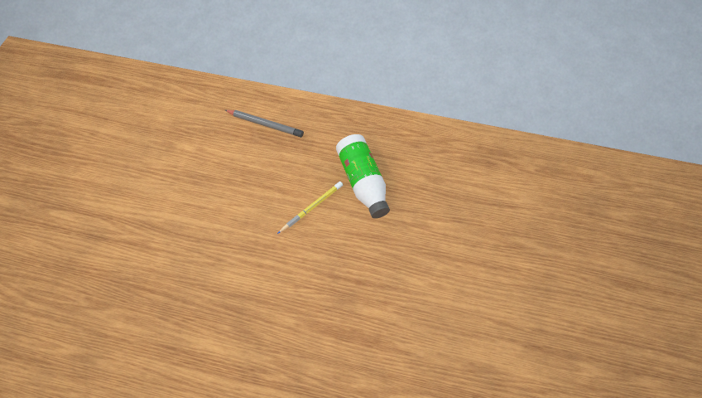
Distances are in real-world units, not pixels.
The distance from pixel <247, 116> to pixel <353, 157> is 8 in.
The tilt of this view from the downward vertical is 28°.
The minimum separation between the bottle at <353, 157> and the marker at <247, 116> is 3 in.
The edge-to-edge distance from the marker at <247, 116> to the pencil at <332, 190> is 4 in.
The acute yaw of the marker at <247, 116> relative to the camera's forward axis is 70°.
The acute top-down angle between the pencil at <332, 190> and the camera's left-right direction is 42°.
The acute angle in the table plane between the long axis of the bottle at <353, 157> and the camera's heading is 20°.
